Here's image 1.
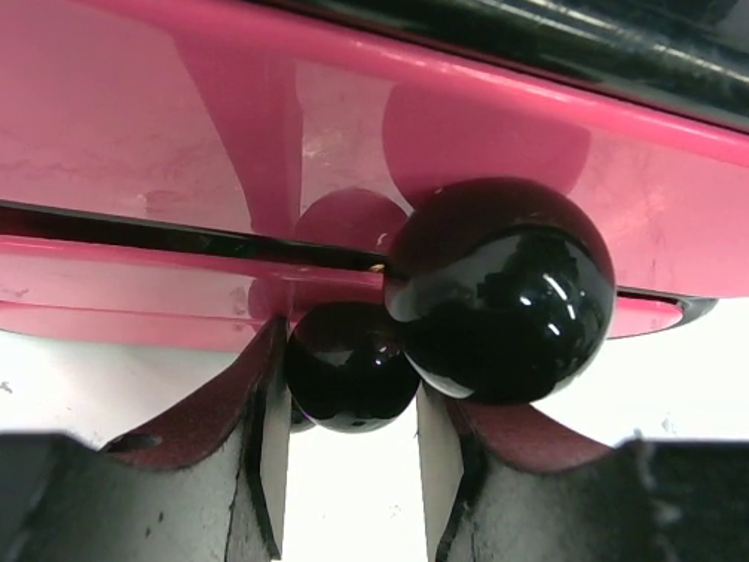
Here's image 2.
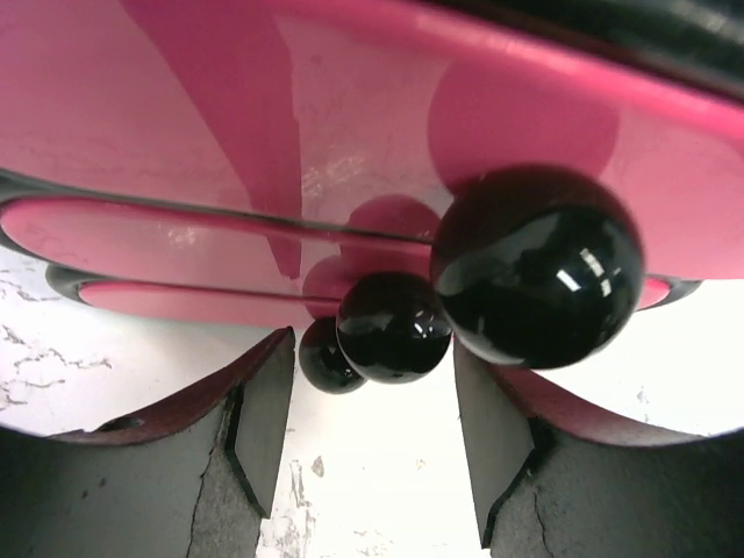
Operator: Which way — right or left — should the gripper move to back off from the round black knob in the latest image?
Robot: Left.
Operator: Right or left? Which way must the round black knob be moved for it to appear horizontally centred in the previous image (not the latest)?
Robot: Left.
